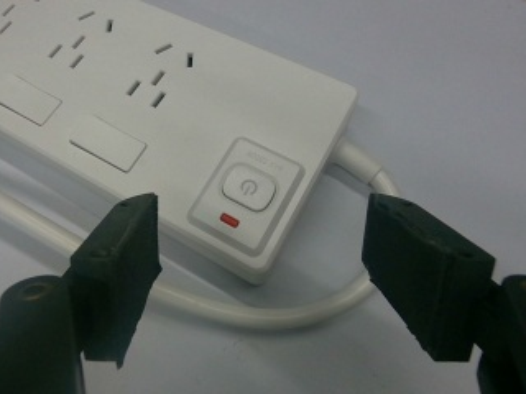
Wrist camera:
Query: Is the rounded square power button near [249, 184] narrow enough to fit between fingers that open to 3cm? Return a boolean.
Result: True
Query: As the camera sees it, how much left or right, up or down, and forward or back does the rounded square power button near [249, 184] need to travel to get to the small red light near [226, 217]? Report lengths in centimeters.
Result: Left: 0.8cm, then down: 1.1cm, then back: 0.3cm
